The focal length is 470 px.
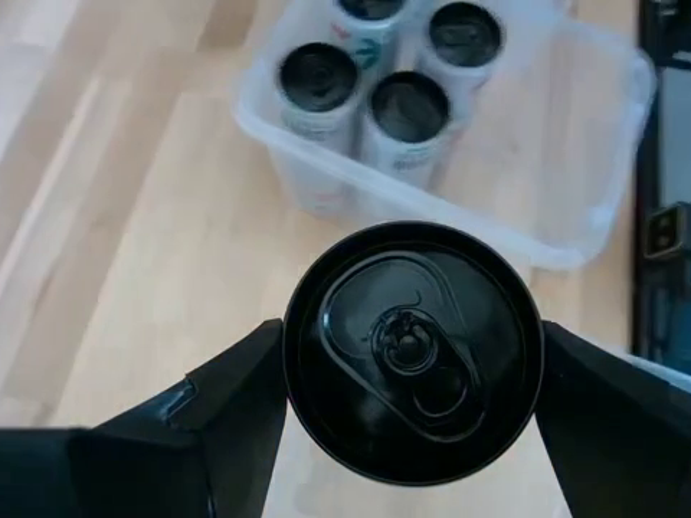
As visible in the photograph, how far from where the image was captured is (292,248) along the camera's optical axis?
0.44 metres

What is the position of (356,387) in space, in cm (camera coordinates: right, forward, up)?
(0.2, 9.8, -2.7)

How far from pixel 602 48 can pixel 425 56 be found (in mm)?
137

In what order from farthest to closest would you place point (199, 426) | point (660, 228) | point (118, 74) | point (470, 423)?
point (118, 74), point (660, 228), point (470, 423), point (199, 426)

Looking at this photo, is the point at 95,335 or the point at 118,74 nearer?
the point at 95,335

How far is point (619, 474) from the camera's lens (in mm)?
69

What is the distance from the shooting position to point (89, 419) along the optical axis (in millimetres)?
380

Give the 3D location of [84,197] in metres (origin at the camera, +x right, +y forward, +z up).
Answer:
(-0.248, 0.441, 0.058)

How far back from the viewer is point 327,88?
0.30m

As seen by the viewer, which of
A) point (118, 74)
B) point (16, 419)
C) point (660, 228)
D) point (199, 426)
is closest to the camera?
point (199, 426)

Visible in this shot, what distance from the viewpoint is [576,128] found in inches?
19.47

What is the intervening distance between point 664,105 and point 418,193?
0.43m

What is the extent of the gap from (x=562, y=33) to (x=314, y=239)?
26.1 cm

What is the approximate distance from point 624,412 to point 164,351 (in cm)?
39.1

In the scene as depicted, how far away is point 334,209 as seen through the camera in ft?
1.39

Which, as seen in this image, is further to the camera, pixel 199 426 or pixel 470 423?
pixel 470 423

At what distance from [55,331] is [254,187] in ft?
0.71

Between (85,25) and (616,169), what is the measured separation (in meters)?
0.54

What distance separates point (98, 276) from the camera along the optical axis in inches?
16.47

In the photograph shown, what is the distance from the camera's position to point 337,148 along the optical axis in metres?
0.33

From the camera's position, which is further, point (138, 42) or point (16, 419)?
point (138, 42)

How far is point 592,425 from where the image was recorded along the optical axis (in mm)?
75

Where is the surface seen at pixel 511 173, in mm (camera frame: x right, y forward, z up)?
(169, 473, 87)
